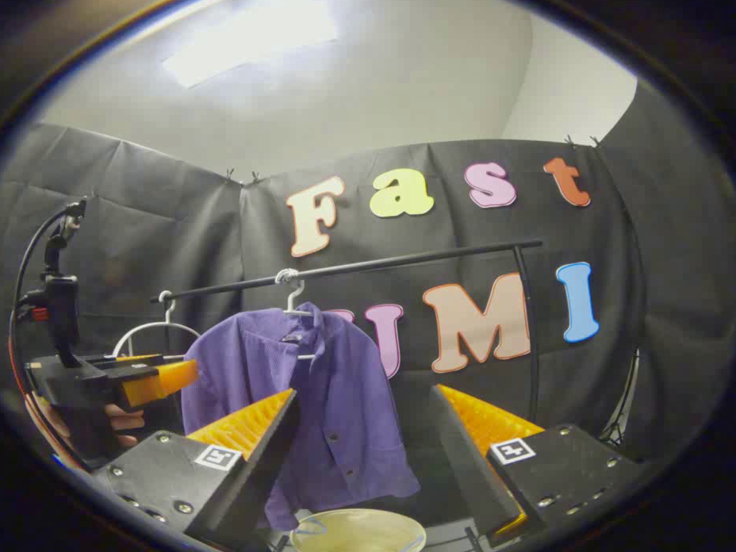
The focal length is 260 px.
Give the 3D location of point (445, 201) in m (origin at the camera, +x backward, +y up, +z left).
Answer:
(-0.880, 0.316, -0.290)

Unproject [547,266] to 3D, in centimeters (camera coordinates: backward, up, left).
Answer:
(-71.8, 4.3, -62.3)

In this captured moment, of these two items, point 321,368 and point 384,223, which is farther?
point 384,223

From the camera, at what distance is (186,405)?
0.308 metres

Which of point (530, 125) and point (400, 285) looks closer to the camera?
point (400, 285)

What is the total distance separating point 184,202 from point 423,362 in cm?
111.4

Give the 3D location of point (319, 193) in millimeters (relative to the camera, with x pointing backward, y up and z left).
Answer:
(-1014, 403, 205)

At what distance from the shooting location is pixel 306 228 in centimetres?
97.4

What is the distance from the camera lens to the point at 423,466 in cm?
62.4

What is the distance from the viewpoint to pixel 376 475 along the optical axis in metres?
0.380

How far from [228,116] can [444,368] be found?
2.270 meters

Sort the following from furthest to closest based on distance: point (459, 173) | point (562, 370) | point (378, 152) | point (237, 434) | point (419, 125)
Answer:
point (419, 125), point (378, 152), point (459, 173), point (562, 370), point (237, 434)

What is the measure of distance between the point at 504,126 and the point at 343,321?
206.4cm

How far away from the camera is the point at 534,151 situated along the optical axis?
868 mm

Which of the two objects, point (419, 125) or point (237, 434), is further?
point (419, 125)

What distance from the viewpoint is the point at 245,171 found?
1.206 metres

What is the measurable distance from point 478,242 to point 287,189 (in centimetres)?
86.2

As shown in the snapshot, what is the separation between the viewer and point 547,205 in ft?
2.565

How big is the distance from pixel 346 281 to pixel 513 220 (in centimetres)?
66.3

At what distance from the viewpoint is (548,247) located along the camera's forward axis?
73.6 centimetres

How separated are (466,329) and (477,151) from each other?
859 mm

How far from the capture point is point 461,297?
74.3 cm

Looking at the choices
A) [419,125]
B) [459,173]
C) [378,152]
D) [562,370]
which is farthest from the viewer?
[419,125]
